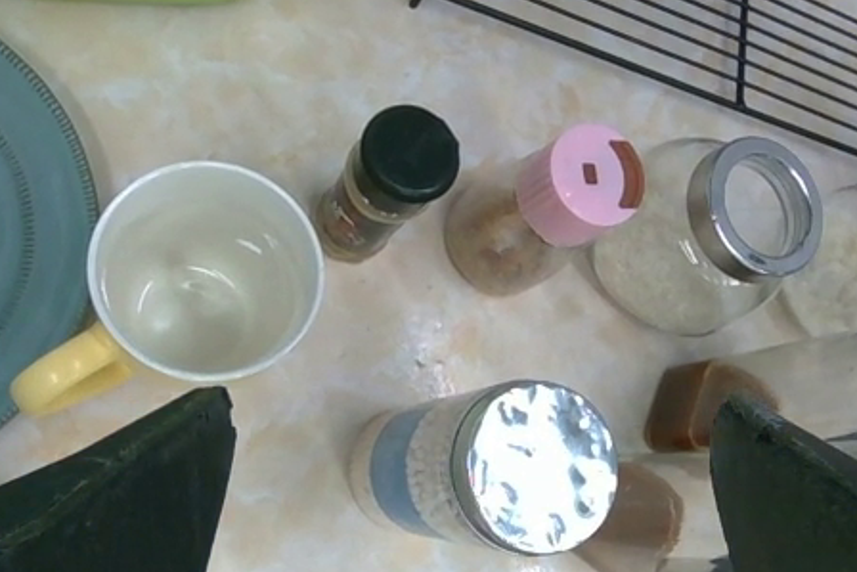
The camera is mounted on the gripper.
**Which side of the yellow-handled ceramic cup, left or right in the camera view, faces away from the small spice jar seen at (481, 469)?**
left

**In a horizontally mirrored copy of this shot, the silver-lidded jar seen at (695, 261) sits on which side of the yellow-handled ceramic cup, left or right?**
left

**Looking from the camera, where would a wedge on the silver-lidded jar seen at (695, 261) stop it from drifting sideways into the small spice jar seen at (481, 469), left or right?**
left

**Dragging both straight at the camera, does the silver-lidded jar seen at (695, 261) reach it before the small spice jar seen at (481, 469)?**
no

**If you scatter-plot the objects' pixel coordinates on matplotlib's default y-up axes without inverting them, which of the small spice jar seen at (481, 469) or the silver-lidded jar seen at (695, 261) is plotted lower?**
the silver-lidded jar

